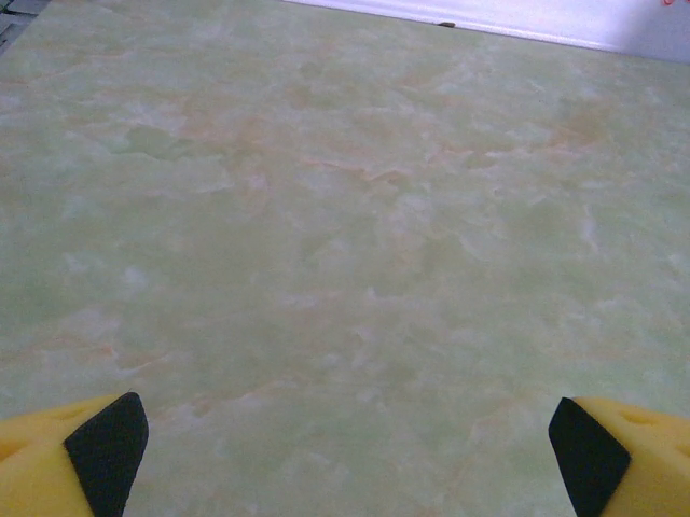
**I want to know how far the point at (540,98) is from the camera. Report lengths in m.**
0.357 meters.

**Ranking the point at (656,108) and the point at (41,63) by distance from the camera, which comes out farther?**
The point at (656,108).

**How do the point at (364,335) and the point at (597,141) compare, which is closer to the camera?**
The point at (364,335).

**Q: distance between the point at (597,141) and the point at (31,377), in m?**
0.391 meters.

